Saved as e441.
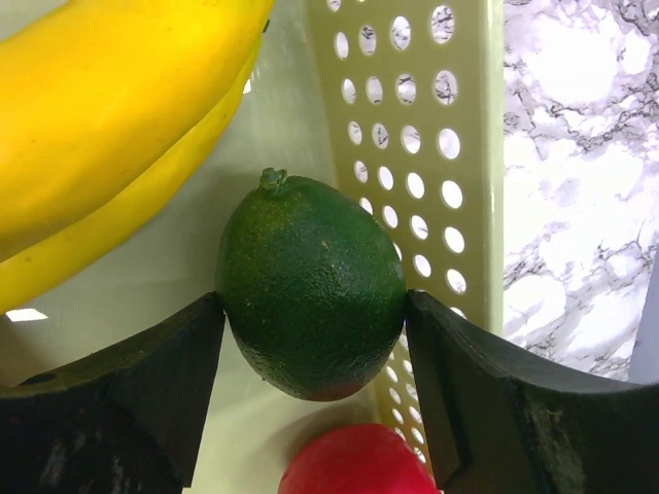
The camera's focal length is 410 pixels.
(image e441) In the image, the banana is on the left.
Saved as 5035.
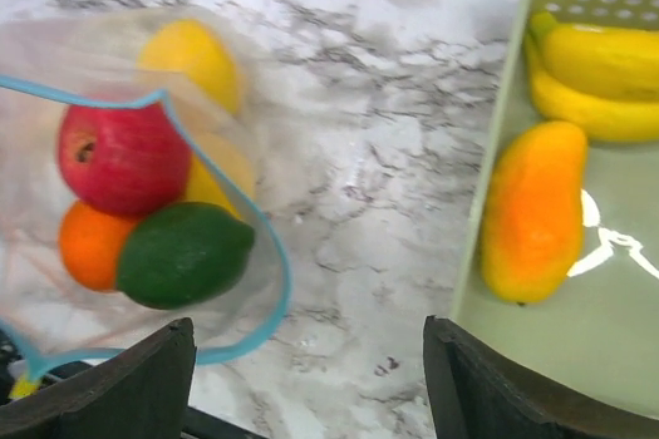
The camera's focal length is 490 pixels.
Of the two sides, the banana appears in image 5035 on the right.
